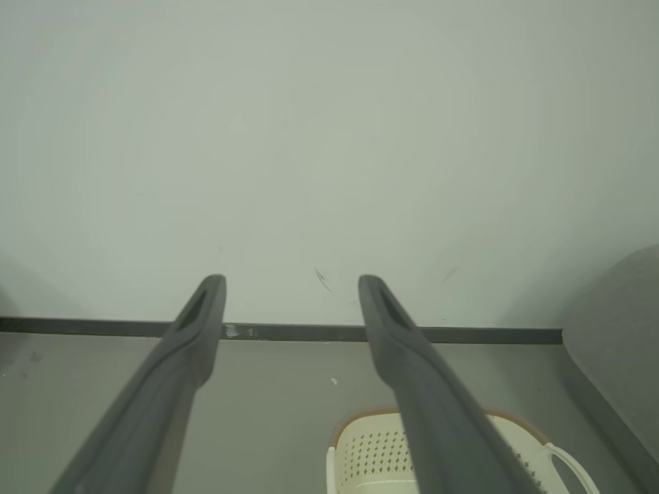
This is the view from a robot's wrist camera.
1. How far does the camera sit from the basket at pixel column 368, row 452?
I'd estimate 48.9cm.
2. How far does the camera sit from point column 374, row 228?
I'd estimate 62.5cm.
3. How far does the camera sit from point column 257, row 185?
I'd estimate 57.1cm.
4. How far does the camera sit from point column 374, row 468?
I'd estimate 50.1cm.
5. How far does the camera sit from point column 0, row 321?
I'd estimate 68.7cm.
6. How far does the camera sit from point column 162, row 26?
I'd estimate 44.1cm.
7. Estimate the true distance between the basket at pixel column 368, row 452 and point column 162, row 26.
Approximately 68.3cm.
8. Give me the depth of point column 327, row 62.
Approximately 48.1cm.
